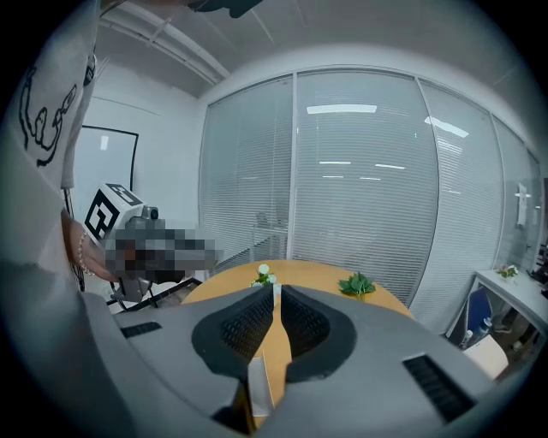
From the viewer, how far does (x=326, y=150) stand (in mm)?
867

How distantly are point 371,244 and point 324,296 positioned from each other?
988 mm

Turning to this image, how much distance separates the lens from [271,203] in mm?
1099

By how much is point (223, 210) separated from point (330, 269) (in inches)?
44.92

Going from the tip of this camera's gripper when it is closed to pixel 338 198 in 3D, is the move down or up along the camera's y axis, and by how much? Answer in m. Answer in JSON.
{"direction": "up", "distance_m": 0.217}

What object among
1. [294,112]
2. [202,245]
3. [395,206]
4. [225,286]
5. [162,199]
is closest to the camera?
[202,245]

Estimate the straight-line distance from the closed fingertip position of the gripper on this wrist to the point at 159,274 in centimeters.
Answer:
16.5

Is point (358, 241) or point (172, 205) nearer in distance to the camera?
point (358, 241)

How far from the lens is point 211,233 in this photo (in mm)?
1428

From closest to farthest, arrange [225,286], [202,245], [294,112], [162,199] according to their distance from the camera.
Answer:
[202,245] → [225,286] → [294,112] → [162,199]

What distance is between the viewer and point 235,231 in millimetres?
1284

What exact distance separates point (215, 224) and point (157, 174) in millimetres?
920

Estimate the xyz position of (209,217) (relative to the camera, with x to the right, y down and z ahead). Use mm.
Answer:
(-778, -36, 1427)

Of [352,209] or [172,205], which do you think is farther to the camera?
[172,205]

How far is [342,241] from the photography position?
0.89 meters

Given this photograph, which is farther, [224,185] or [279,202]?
[224,185]

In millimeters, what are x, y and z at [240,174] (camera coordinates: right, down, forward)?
(-343, -446, 1194)

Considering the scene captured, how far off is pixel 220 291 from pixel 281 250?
2.099ft

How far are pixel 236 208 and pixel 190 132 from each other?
135.7 centimetres

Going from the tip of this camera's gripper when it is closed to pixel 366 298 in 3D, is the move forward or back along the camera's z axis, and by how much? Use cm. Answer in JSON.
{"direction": "forward", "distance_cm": 39.9}

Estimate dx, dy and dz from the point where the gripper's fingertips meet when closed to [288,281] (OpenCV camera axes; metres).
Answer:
(0.078, 0.289, 0.587)

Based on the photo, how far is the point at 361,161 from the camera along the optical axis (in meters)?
0.78

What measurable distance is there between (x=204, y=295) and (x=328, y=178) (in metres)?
1.04

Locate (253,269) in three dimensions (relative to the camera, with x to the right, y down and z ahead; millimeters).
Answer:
(-147, 316, 810)

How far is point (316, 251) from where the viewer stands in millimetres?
972

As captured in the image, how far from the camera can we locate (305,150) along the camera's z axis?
0.93 metres

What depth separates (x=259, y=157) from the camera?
3.598 feet
